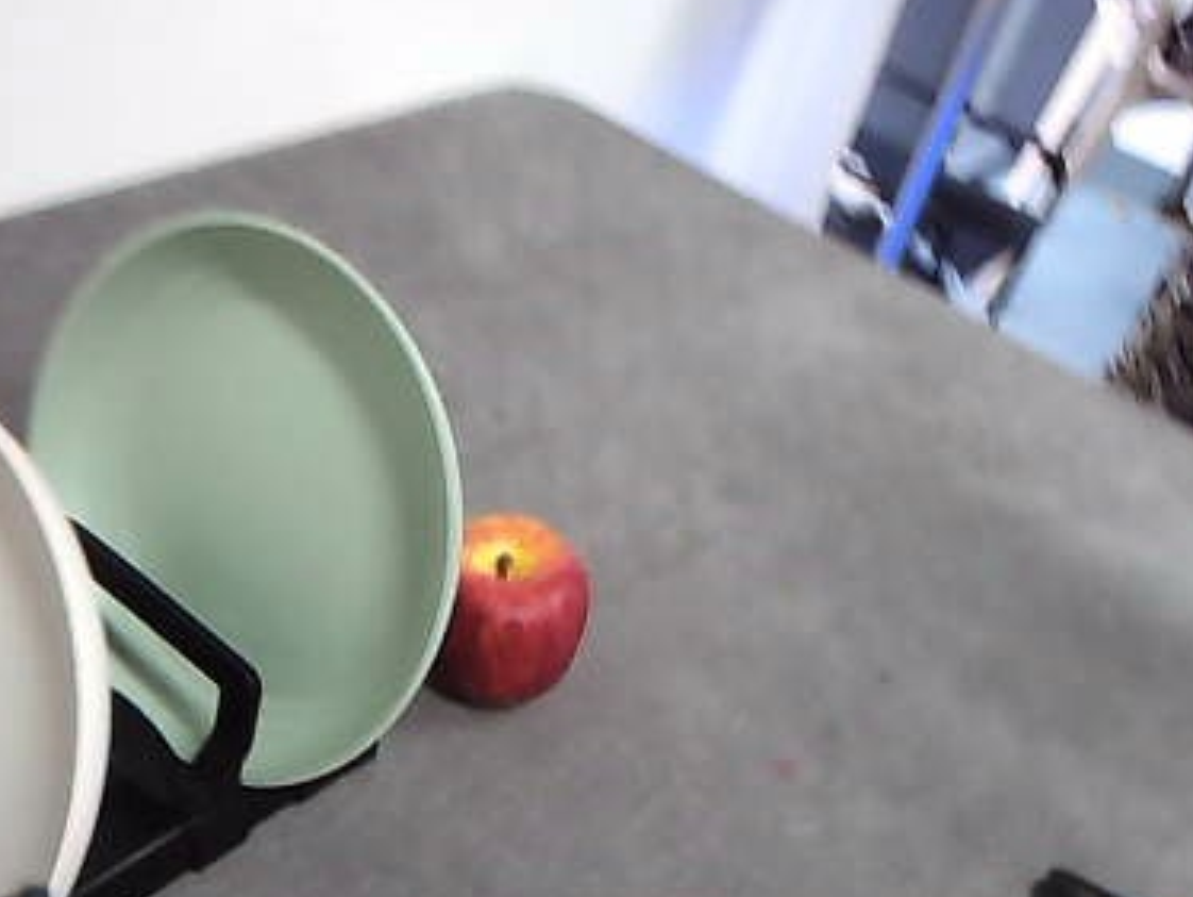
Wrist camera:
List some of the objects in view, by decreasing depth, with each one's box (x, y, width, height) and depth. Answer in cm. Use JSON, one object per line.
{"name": "red apple", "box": [434, 514, 156, 191], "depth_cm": 57.6}
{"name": "green plate", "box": [29, 214, 434, 571], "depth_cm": 53.6}

